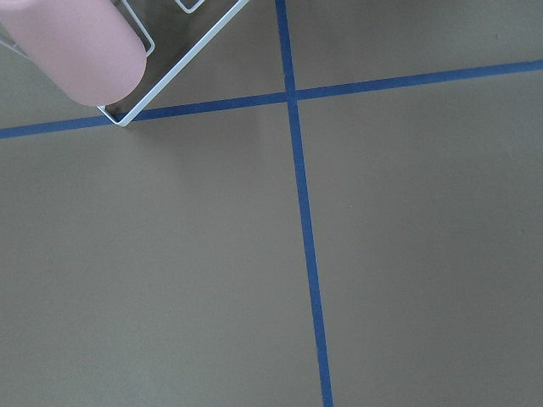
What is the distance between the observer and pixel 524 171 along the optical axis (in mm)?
383

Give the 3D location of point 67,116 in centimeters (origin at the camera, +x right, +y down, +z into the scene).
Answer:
(-20.4, -8.9, 39.3)

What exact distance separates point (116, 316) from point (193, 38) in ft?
0.939

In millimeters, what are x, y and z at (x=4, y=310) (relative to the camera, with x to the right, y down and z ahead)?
(-270, 106, 397)

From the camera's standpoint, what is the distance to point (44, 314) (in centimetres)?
39.6

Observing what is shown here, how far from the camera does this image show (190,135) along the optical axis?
39.0 centimetres

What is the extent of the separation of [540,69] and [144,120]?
39.0 centimetres

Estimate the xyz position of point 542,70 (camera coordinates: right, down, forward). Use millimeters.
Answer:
(263, -131, 381)

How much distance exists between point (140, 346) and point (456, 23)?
44.4 centimetres

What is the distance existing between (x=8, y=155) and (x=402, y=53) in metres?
0.403

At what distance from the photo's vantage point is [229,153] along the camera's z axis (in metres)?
0.389

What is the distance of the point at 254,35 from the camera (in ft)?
1.268

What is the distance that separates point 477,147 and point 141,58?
1.047 feet

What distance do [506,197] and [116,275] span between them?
0.391m

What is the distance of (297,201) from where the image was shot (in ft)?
1.275

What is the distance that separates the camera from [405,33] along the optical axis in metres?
0.383

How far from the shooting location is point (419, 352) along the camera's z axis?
38.8 cm

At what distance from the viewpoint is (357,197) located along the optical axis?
38.7cm
